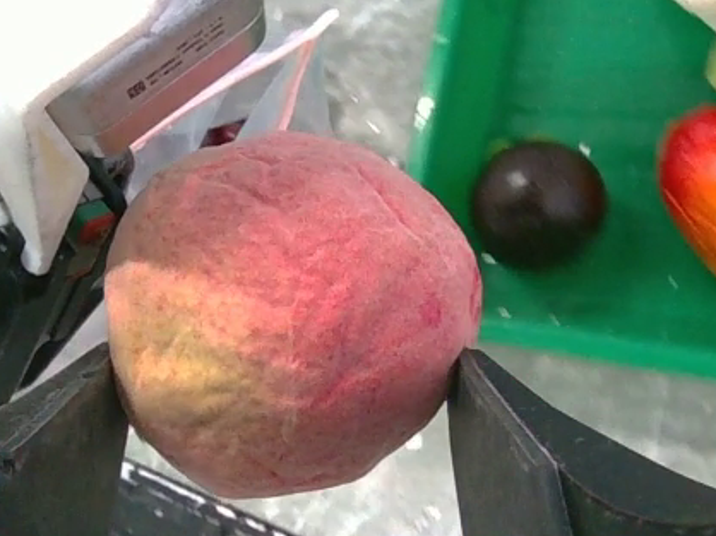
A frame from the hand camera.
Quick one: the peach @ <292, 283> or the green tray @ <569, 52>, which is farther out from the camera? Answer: the green tray
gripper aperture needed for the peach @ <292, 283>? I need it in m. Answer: 0.068 m
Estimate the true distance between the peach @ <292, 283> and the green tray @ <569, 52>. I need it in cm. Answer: 34.2 cm
